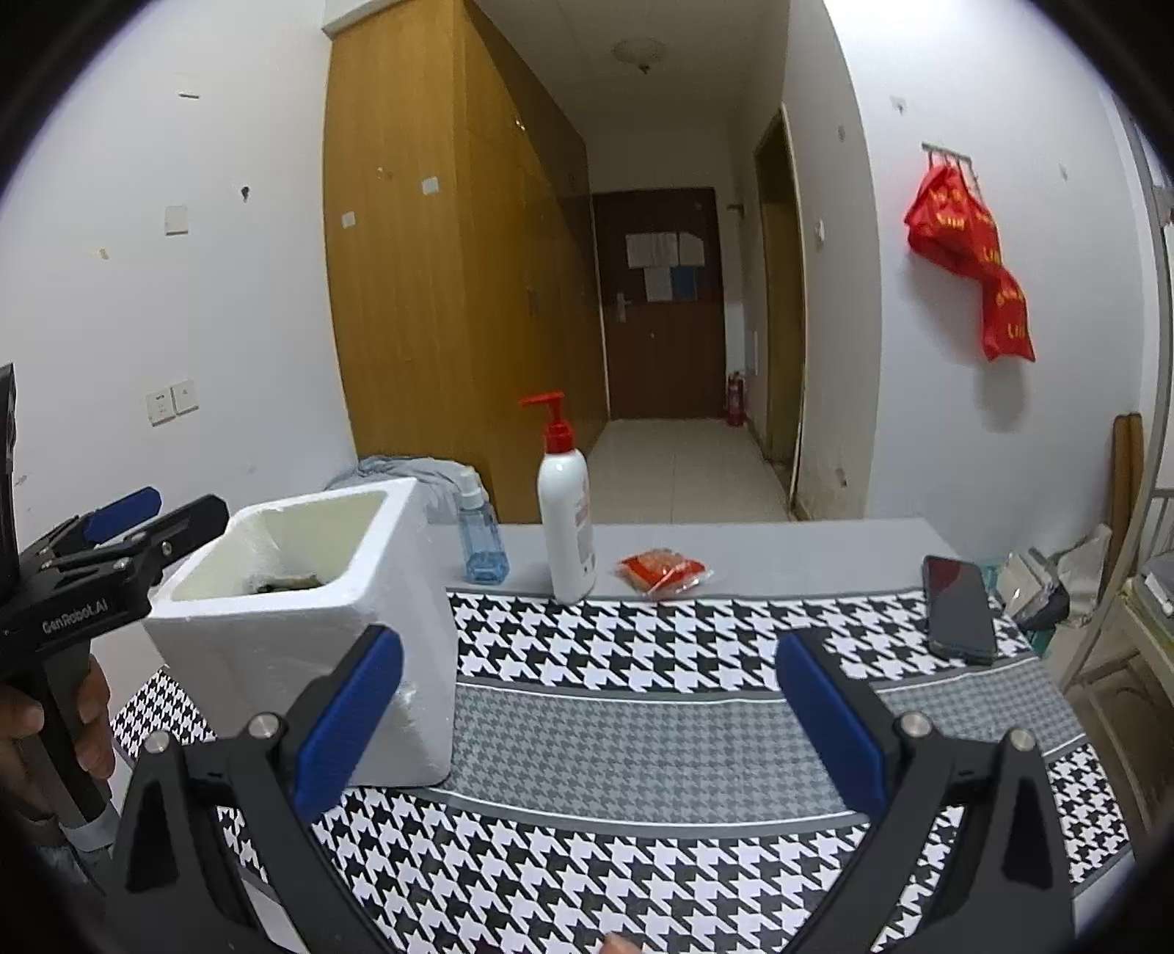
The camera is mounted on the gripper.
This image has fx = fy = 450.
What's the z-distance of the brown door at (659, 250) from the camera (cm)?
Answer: 333.9 cm.
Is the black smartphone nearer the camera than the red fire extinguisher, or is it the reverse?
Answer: The black smartphone.
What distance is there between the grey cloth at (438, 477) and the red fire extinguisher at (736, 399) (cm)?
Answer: 284.7 cm.
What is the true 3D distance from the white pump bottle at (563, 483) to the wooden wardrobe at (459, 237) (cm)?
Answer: 125.6 cm.
